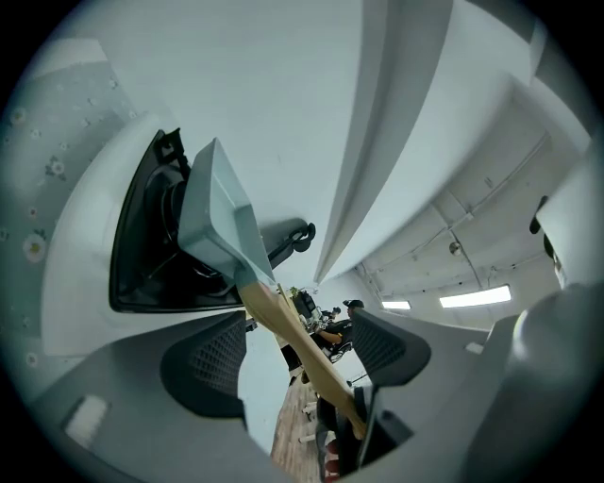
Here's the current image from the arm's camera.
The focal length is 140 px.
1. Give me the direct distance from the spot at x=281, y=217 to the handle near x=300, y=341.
Around 0.706 meters
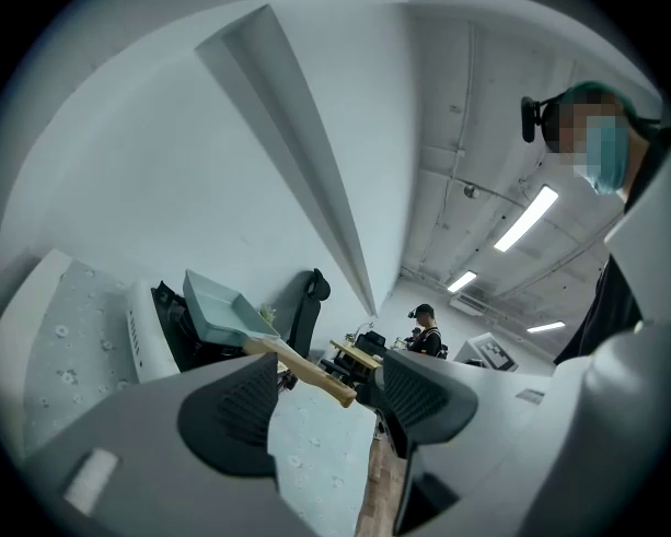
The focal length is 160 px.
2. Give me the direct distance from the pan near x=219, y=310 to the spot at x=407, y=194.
Around 2.093 meters
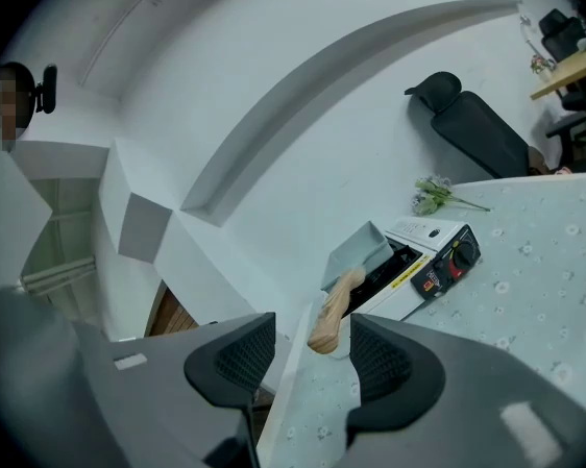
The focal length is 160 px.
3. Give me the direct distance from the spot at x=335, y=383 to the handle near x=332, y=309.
Around 0.228 meters
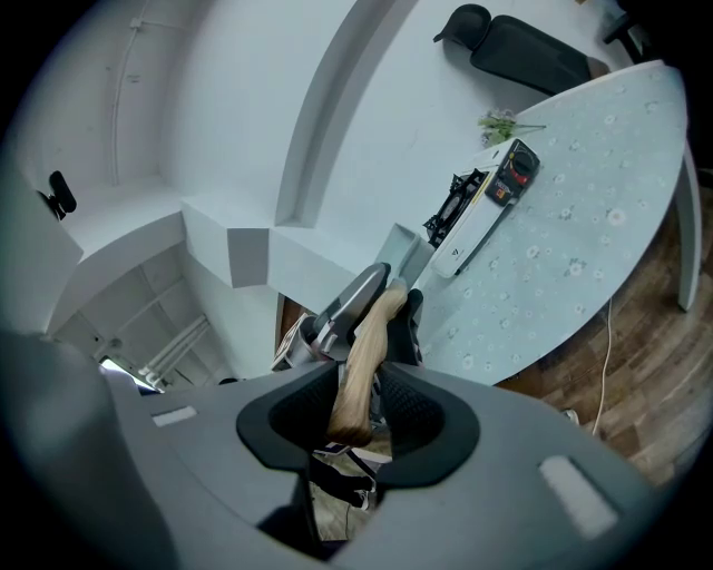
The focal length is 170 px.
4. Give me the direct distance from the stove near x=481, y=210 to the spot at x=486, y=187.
Around 0.047 meters
